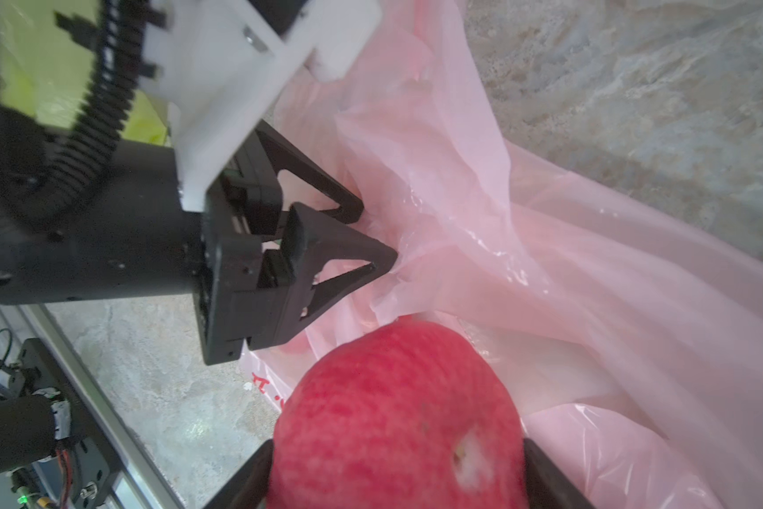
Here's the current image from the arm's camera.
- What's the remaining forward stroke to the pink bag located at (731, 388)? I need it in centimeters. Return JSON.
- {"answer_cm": 4.8}
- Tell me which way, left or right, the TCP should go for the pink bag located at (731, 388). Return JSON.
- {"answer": "right"}
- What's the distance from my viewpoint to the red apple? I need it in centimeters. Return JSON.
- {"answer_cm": 6.7}
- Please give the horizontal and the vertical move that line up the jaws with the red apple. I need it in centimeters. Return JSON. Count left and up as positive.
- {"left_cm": 0.0, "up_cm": 2.9}
